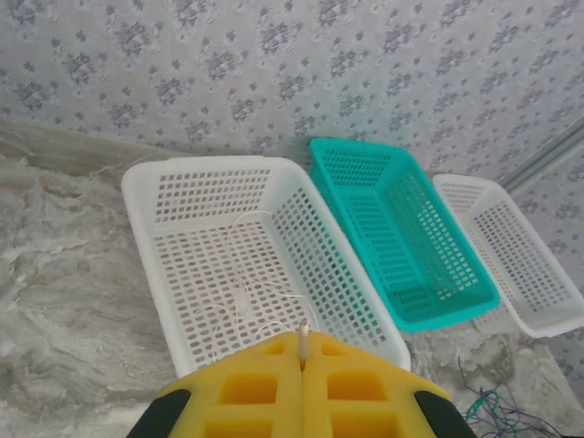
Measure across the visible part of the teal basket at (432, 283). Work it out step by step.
Actual size ≈ 35.6 cm
Opposite edges: (350, 140), (456, 323)
Size in the image = √((456 − 350)² + (323 − 140)²) = 211 px
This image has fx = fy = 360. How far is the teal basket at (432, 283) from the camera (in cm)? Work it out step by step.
Distance from the camera = focal length × actual size / size in the image = 360 × 35.6 / 211 = 60.7 cm
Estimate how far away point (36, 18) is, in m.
0.420
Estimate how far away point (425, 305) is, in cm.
64.9
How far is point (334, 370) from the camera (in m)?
0.071
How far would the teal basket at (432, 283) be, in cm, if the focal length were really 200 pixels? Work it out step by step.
Distance from the camera = focal length × actual size / size in the image = 200 × 35.6 / 211 = 33.7 cm
